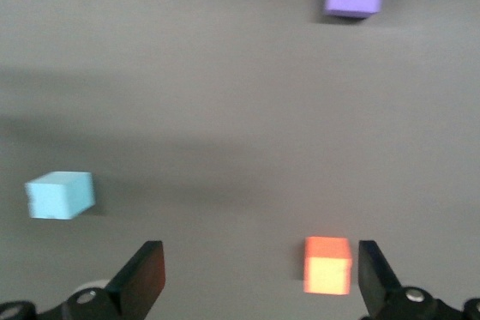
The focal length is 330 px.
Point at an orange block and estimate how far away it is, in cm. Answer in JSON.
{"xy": [328, 260], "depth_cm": 50.0}
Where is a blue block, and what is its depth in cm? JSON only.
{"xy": [60, 194], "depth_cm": 51.9}
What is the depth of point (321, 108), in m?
0.51
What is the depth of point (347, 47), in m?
0.49
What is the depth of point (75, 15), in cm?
51.1
